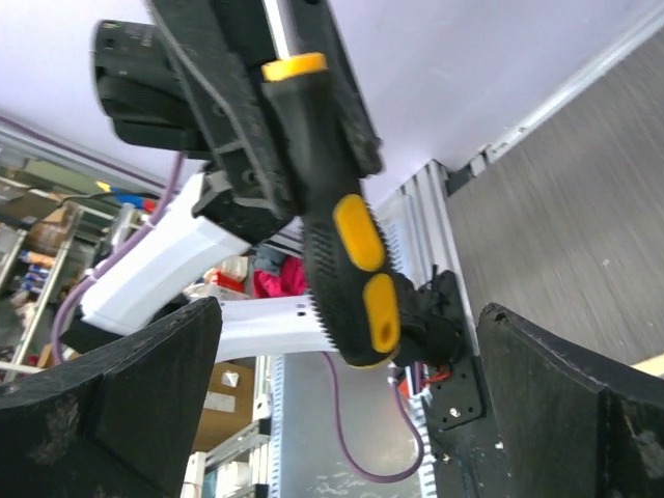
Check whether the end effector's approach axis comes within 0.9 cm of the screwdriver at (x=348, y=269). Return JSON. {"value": false}
